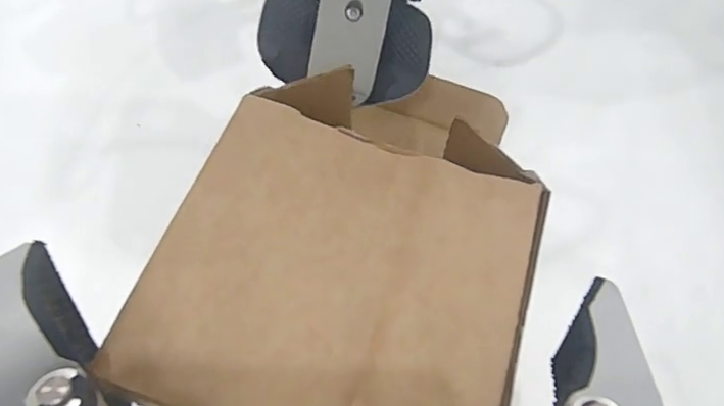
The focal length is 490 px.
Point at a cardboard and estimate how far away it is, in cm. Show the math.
Pixel: (325, 313)
Opposite edges: (180, 207), (519, 331)
Apparent size = √((519 - 180)² + (331 - 207)²) = 361 px
Physical size ≈ 7.8 cm
Distance from the camera = focal length × physical size / apparent size = 490 × 7.8 / 361 = 10.6 cm
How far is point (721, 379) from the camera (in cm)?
18.0
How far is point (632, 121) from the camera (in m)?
0.238
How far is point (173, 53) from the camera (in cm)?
24.6
